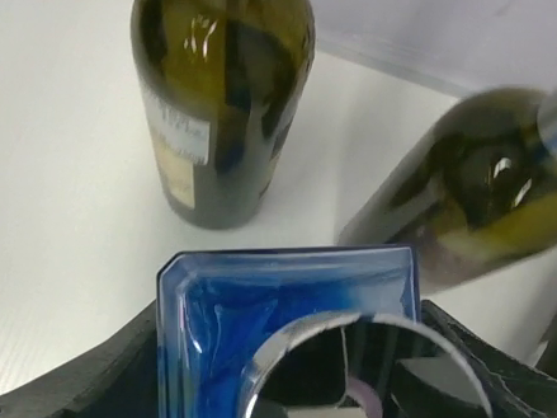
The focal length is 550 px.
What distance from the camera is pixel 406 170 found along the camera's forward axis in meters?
0.26

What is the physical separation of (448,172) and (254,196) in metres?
0.14

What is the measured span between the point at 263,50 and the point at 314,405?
147 mm

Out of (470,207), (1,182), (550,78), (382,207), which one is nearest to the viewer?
(470,207)

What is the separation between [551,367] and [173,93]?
29.0 centimetres

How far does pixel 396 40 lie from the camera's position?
0.44 m

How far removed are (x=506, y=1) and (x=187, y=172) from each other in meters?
0.25

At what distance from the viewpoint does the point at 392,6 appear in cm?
41.0

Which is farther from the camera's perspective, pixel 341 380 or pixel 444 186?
pixel 444 186

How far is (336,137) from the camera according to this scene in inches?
16.80

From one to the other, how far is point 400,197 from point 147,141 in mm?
213

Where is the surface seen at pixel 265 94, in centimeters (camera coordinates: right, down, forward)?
(-0.5, -4.4, 21.9)

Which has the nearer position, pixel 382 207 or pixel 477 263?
pixel 477 263

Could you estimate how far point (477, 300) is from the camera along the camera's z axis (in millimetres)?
401

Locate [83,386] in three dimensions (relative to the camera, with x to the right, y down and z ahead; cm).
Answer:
(-3.1, 2.8, 8.7)

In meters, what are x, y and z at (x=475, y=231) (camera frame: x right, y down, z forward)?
(0.081, 0.010, 0.222)

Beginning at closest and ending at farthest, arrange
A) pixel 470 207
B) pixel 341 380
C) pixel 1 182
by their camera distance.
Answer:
pixel 341 380, pixel 470 207, pixel 1 182

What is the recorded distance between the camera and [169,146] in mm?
267

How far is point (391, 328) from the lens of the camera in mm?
95

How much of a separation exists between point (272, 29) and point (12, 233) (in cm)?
25.8

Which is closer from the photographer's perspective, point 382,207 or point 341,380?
point 341,380

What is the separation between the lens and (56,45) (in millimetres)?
419

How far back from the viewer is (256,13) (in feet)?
0.65
